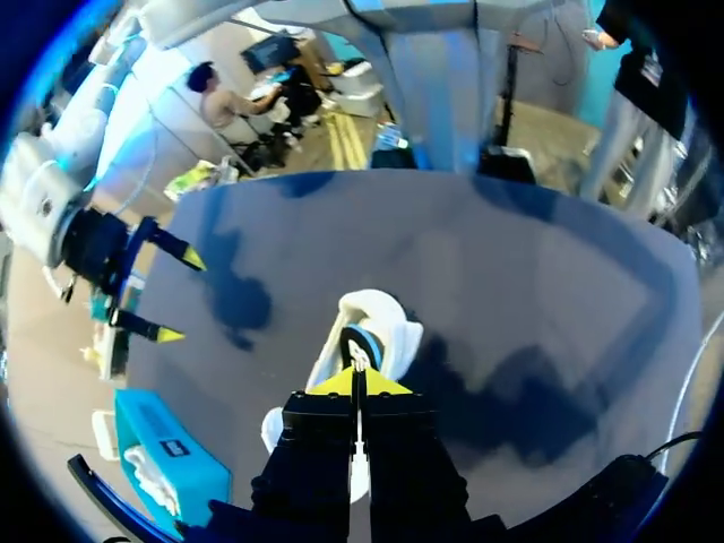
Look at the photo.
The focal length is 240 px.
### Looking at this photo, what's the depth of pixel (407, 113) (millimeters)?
584

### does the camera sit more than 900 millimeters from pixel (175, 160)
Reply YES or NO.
YES

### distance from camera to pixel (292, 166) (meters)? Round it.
1.74

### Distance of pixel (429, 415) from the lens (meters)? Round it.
0.07

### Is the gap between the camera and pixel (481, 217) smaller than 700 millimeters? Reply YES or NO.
YES

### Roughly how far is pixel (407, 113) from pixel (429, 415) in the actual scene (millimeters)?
752

